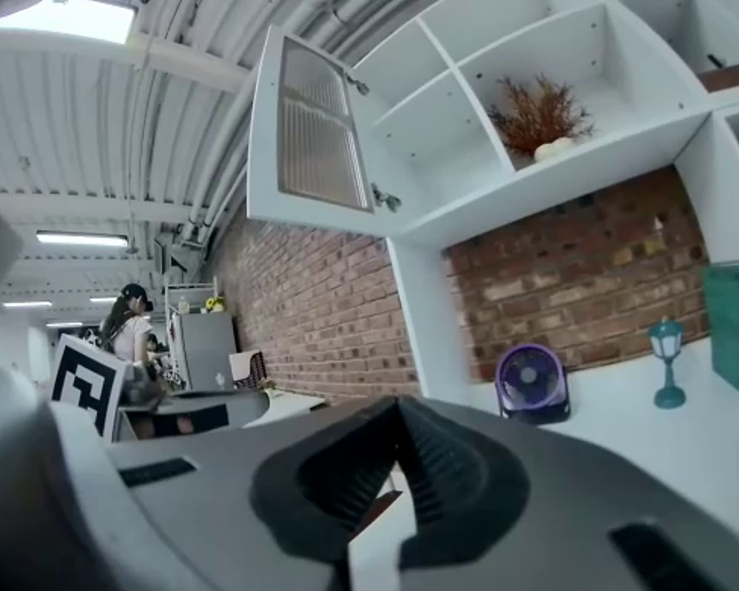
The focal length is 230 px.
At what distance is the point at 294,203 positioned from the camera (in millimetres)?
342

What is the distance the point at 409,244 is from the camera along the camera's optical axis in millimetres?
550

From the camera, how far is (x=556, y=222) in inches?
18.92

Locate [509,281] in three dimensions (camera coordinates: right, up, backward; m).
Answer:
(0.407, 0.038, -0.588)

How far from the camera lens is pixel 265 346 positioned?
5.858ft

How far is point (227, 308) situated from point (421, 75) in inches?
108.64

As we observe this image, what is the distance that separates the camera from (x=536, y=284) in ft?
1.759

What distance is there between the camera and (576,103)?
29.9 cm

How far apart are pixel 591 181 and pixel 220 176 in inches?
112.07

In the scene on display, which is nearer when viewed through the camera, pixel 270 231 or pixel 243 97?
pixel 243 97

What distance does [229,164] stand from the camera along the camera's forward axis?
1586mm

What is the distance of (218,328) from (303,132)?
2.290 m

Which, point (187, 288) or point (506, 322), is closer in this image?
point (506, 322)

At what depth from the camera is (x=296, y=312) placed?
4.582 ft

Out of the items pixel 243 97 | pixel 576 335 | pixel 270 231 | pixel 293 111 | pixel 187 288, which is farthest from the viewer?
pixel 187 288

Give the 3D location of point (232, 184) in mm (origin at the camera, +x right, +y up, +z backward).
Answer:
(-1265, 977, -1801)

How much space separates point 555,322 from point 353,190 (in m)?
0.622

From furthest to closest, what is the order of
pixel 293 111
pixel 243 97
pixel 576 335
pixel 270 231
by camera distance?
pixel 270 231 → pixel 243 97 → pixel 576 335 → pixel 293 111

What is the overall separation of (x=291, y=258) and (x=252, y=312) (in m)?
0.863

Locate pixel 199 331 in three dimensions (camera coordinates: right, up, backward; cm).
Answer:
(-162.7, -35.5, -195.2)

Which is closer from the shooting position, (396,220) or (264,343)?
(396,220)

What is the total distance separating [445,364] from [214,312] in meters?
2.343

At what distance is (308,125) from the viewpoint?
0.397 meters
